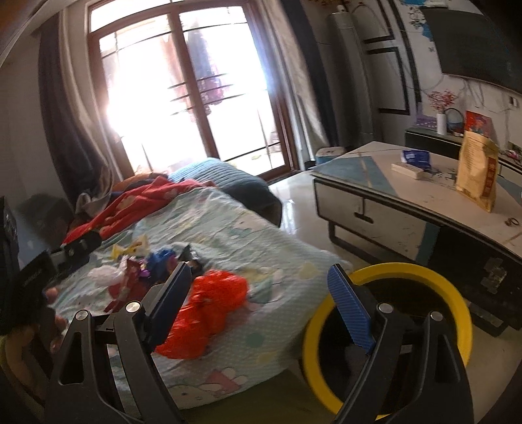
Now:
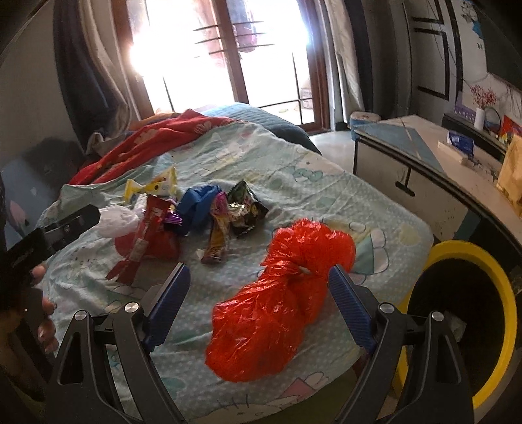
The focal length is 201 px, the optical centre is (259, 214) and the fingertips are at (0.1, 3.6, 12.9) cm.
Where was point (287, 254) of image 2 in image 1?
[199, 291]
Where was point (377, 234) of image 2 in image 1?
[278, 273]
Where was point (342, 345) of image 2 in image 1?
[244, 349]
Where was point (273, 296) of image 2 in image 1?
[191, 314]
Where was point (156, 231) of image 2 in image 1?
[134, 281]
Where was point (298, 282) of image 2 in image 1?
[204, 307]
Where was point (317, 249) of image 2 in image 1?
[217, 287]
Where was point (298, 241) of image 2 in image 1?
[206, 283]
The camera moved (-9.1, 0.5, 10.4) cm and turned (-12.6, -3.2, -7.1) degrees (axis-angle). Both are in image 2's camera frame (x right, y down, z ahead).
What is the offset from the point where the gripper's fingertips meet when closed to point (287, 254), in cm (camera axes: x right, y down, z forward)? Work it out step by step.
Match in image 1: (199, 291)
Lens distortion: too large to triangulate
Depth: about 14.4 cm
Right of the camera = (x - centre x) * depth / focal length = (287 - 259) * 14.4 / 201 = 2.0 cm
Down from the camera = (y - centre y) * depth / focal length = (254 - 214) * 14.4 / 201 = 2.9 cm
From the fingertips = (right, down, depth) - fingertips = (2.0, 2.9, 14.4) - (0.1, 3.6, 12.9) = (1.9, -0.7, 1.5) cm
Between the fingers? no
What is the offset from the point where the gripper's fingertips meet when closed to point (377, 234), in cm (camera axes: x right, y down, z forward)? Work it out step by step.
Match in image 1: (278, 273)
Lens distortion: too large to triangulate
Depth: about 19.0 cm
Right of the camera: about 12.8 cm
Down from the camera: about 2.2 cm
From the fingertips = (right, down, depth) - fingertips = (12.8, 2.2, 19.0) - (0.1, 3.6, 12.9) = (12.7, -1.4, 6.1) cm
Between the fingers? no
